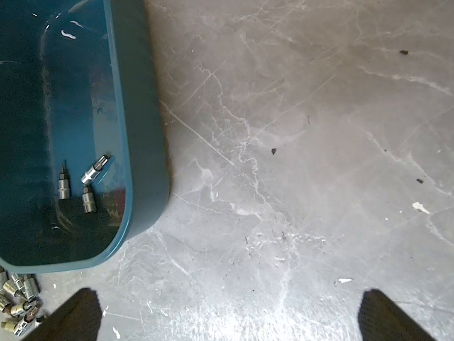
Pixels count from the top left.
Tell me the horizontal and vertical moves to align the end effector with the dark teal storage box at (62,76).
Left 17.4 centimeters, up 1.4 centimeters

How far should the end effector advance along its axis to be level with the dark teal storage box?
23.4 centimeters

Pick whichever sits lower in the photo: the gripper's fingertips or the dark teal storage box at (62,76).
The gripper's fingertips

